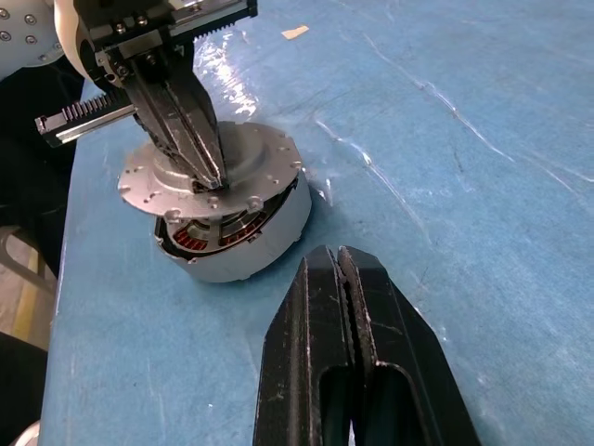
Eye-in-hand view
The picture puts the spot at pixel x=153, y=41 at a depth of 159mm.
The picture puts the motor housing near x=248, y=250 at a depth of 183mm.
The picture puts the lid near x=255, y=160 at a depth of 177mm.
